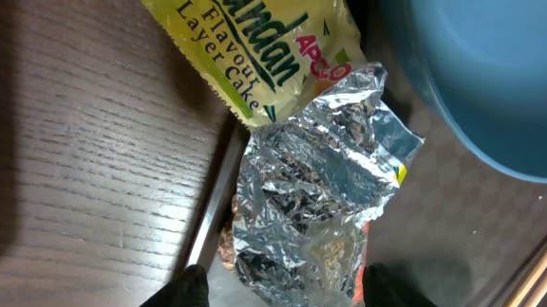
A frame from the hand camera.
Input: To put a marker next to the snack wrapper near (272, 48) on the side nearest the light-blue cup near (491, 52), should it go on the left or right of the snack wrapper near (272, 48) in the photo?
Output: right
Input: Would the snack wrapper near (272, 48) need a longer hook than the light-blue cup near (491, 52) to pull it in to the camera?
Output: no
Input: Would you agree or disagree with calling it a mistake to say the light-blue cup near (491, 52) is left of the gripper from the camera's view?
Output: agree
